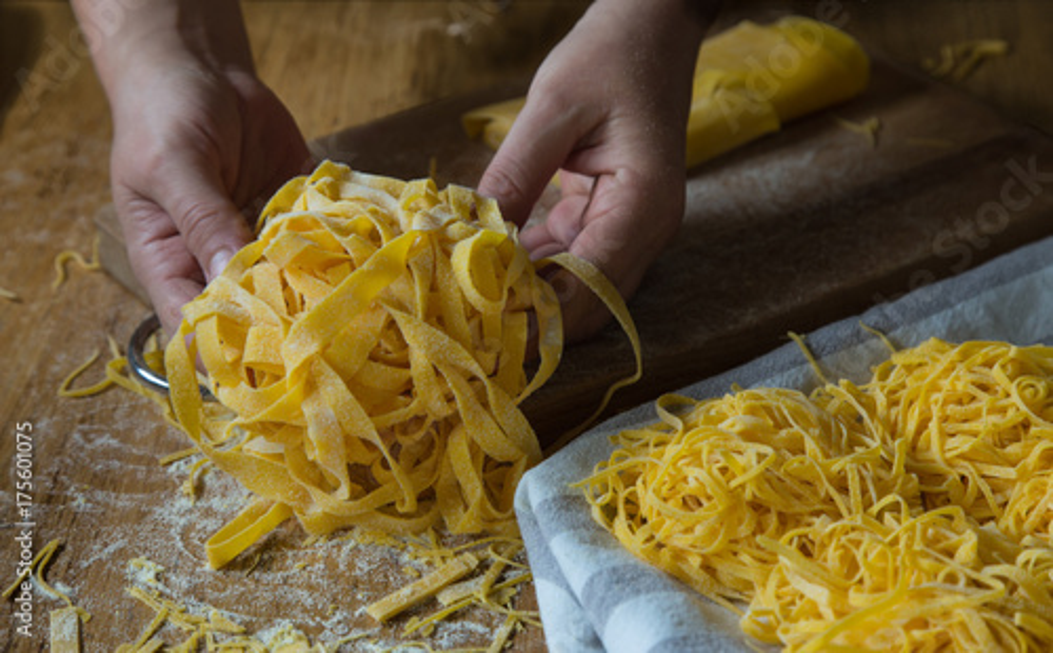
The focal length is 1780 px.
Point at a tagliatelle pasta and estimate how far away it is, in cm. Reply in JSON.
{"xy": [371, 361], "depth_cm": 82.0}
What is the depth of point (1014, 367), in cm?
82.2
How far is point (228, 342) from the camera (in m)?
0.834
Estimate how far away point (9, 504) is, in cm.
87.8
